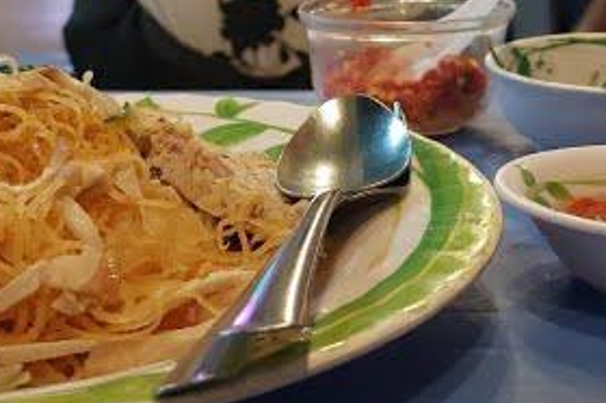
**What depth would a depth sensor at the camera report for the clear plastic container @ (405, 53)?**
65.4 cm

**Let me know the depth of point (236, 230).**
51.6 cm

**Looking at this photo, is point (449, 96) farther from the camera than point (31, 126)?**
Yep

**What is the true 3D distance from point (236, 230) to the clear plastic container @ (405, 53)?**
17.0 cm

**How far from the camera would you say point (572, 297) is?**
50.6 cm

